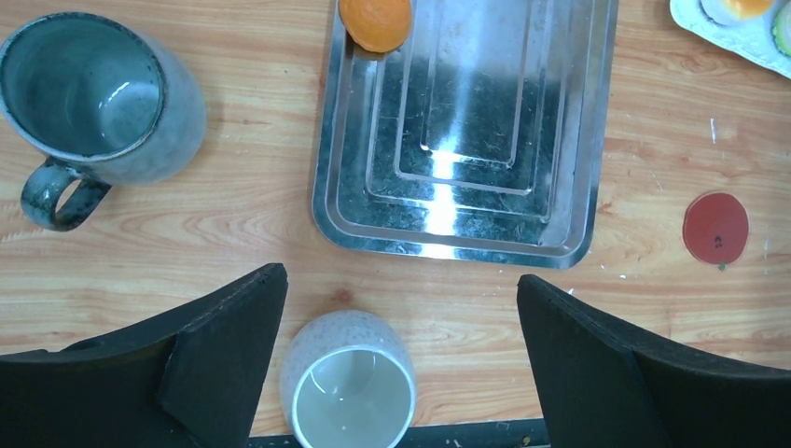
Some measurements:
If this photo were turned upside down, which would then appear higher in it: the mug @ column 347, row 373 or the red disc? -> the mug
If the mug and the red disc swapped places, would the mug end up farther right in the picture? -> yes
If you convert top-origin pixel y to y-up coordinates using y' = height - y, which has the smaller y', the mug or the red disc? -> the mug
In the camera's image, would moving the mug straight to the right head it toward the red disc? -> yes
